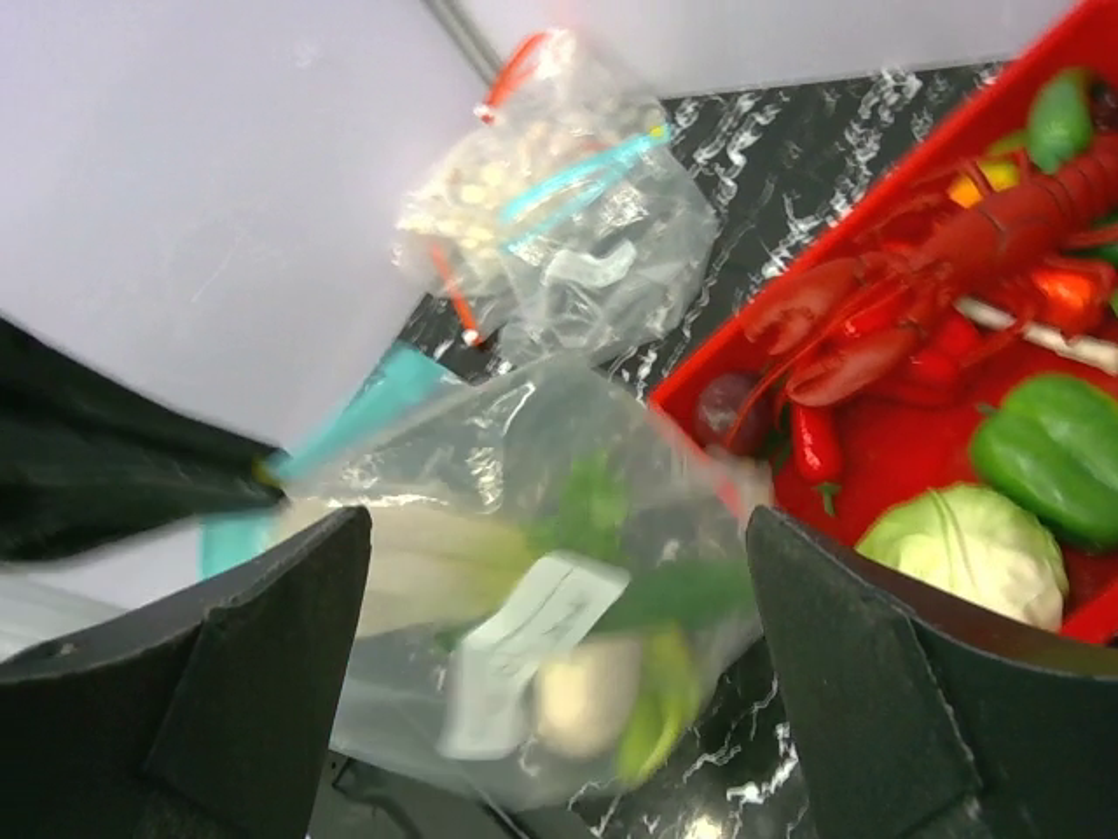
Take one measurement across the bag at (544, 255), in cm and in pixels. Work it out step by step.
Real size ≈ 36.5 cm
Endpoints: (476, 343), (659, 107)
Apparent size = √((659 − 476)² + (343 − 107)²) = 299 px
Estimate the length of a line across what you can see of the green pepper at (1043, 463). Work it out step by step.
Real size ≈ 7.9 cm
Endpoints: (1043, 374), (1043, 521)
Apparent size = 521 − 374 = 147 px
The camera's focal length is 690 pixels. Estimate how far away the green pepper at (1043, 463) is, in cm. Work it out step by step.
Depth = focal length × real size ÷ apparent size = 690 × 7.9 ÷ 147 = 37.1 cm
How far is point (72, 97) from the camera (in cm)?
66.3
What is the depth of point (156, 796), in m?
0.071
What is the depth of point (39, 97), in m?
0.647
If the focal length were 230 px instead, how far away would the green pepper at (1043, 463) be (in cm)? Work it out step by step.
Depth = focal length × real size ÷ apparent size = 230 × 7.9 ÷ 147 = 12.4 cm
